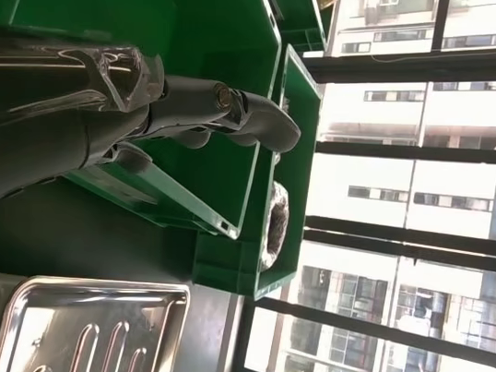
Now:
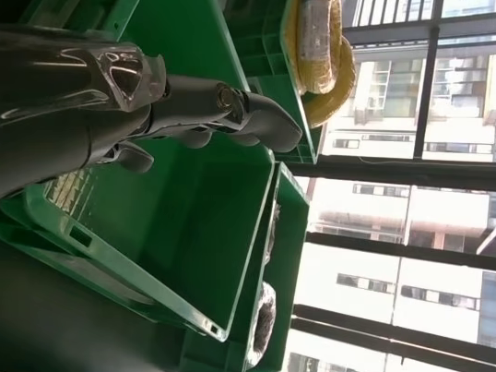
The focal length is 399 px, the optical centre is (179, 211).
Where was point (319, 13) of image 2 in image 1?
out of view
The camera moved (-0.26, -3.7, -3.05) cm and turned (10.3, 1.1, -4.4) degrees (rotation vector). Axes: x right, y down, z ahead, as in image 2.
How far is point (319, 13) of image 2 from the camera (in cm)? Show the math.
Same point in image 1: out of view, so can't triangulate
Depth by eye ≈ 54.0 cm
